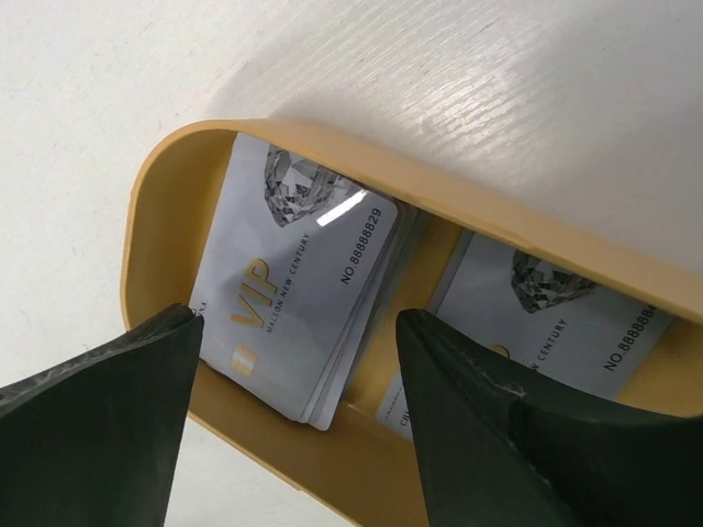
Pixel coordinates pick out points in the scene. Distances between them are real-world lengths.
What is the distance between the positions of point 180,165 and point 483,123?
0.091 m

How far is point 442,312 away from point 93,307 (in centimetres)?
17.3

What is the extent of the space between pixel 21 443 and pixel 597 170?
0.139 meters

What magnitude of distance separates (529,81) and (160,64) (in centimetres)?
12.8

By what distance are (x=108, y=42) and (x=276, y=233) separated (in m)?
0.108

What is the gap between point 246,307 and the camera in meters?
0.163

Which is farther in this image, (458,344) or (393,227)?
(393,227)

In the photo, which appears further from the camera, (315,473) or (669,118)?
(315,473)

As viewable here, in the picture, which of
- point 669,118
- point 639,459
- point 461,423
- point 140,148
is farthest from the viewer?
point 140,148

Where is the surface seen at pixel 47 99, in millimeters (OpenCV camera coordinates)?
(-135, -73, 197)

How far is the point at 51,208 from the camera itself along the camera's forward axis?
216 mm

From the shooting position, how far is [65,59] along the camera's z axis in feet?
0.611

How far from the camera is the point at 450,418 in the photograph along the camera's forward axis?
101 mm

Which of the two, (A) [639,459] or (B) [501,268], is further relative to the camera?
(B) [501,268]

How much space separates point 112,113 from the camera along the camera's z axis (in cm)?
18.6

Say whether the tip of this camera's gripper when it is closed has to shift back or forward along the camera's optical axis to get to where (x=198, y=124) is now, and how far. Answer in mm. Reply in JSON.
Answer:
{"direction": "back", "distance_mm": 27}

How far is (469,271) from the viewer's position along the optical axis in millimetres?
145

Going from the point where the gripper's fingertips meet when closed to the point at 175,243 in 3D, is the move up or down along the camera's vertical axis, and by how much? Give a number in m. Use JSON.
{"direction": "up", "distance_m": 0.025}

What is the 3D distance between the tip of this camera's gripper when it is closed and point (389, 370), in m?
0.043

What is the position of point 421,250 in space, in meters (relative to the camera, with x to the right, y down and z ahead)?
(0.022, -0.004, 0.154)

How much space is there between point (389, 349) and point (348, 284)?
0.116 feet

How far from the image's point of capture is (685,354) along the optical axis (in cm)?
13.4

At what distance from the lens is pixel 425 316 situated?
13.5 cm

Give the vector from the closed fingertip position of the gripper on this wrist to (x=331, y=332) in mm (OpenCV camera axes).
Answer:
(10, 5, 5)

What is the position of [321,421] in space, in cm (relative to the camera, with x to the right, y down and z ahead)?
(-1.1, 5.5, 16.6)

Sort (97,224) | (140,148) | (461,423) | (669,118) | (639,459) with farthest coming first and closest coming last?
(97,224), (140,148), (669,118), (461,423), (639,459)

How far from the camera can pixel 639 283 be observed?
101mm
